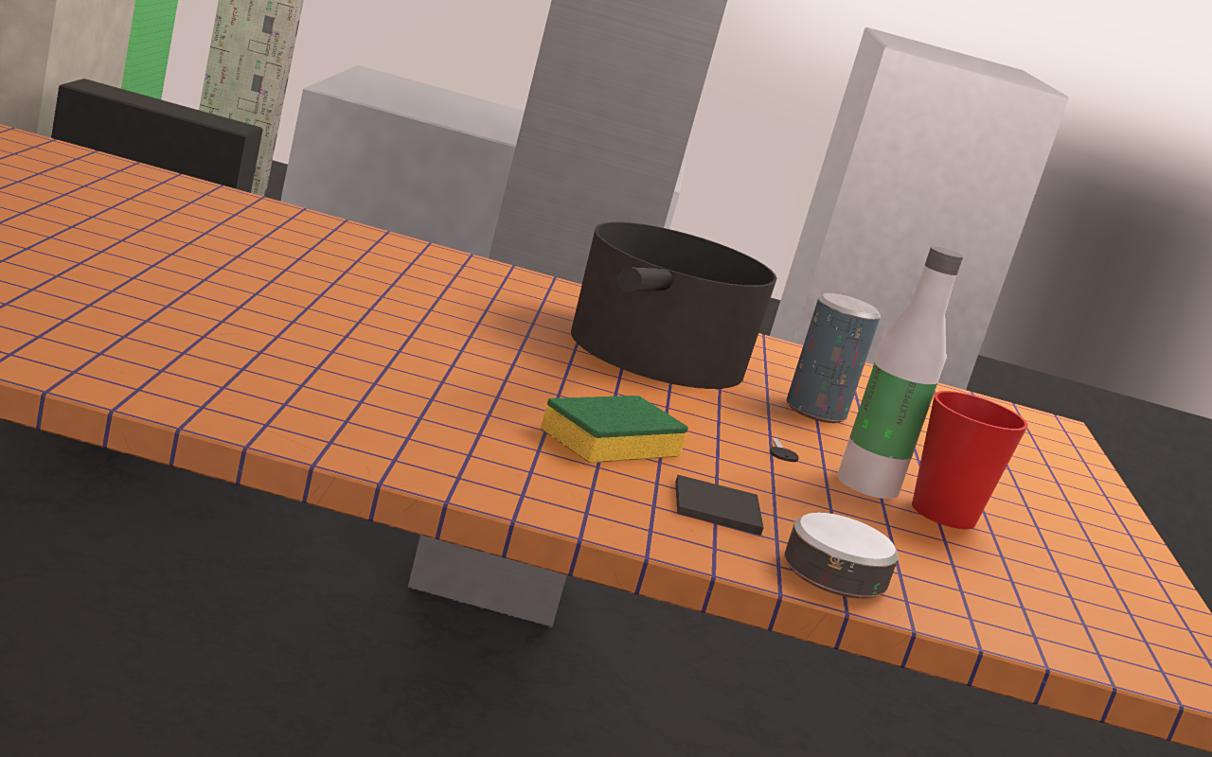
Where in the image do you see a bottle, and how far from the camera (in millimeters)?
[901, 385], 1390 millimeters

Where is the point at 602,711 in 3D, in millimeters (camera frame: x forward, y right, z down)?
(2726, -6, 586)

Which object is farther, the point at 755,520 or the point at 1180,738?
the point at 755,520

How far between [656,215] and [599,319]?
114.5 cm

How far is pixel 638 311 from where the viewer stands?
156.8 cm

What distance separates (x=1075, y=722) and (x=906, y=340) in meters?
2.056

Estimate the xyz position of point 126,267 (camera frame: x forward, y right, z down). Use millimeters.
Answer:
(1485, -460, -107)

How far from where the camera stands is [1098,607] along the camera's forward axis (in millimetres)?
1309

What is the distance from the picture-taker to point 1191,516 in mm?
4730

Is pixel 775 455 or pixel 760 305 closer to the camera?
pixel 775 455

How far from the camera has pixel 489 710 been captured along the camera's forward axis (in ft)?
8.633

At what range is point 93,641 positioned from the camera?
2.516 m

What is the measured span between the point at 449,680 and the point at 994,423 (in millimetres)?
1488

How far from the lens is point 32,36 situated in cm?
349.6

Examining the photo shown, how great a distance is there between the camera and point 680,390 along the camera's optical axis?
157.3 cm

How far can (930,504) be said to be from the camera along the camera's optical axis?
140.0cm

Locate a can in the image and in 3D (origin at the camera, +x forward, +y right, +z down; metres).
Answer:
(832,358), at (1.572, 0.230, -0.021)

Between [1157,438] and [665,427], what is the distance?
456.1 cm
